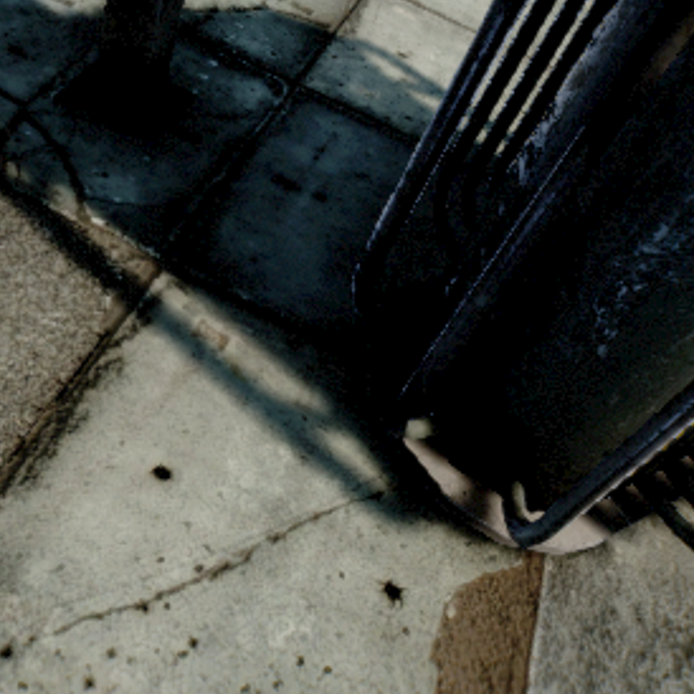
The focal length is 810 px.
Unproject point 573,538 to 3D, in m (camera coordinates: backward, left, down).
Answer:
(-3.52, -0.91, 0.76)

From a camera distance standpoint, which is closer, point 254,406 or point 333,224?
point 254,406

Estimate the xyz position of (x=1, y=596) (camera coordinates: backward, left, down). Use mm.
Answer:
(-2738, 1179, 833)

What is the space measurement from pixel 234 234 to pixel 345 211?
0.74 metres

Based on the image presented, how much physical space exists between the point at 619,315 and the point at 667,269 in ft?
0.77

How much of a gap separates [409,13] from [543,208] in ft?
15.3

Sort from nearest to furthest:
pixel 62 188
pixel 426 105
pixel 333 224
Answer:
pixel 62 188, pixel 333 224, pixel 426 105

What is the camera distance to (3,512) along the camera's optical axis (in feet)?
9.52

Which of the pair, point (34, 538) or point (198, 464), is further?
point (198, 464)

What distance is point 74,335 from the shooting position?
3.45 m

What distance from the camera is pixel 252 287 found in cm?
399

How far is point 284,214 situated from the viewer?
441 centimetres

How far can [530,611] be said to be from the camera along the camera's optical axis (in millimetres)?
3459

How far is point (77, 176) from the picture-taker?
403cm

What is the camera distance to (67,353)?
3388 mm

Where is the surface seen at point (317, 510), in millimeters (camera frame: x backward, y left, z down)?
(-3379, 133, 647)

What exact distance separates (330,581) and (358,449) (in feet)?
2.05

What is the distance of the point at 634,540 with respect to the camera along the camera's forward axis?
3879mm

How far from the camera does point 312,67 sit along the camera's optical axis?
214 inches

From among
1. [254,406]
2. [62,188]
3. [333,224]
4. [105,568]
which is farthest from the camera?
[333,224]

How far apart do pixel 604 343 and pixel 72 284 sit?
7.47ft

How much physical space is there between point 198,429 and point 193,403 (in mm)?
124

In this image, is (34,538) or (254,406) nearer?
(34,538)
